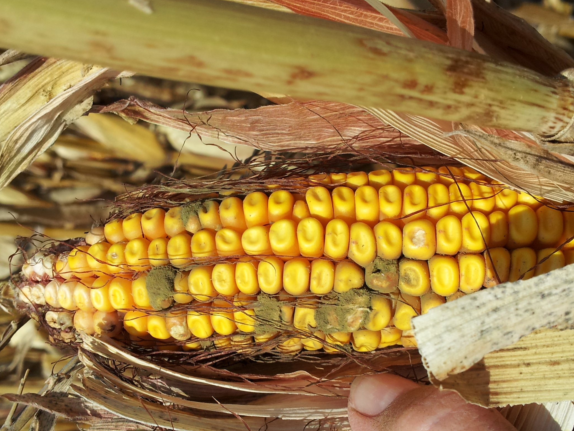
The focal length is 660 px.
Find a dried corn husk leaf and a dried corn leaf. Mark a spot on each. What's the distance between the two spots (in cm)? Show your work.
Dried corn husk leaf: pixel (285, 127), depth ≈ 19.4 cm
Dried corn leaf: pixel (13, 108), depth ≈ 19.0 cm
Gap across the image ≈ 7.8 cm
Depth gap = 19.4 − 19.0 = 0.4 cm
Distance = √(gap across the image² + depth gap²) = √(7.8² + 0.4²) = 7.8 cm
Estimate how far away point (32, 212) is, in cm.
26.7
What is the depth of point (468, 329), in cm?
13.0
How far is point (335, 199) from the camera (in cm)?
17.4
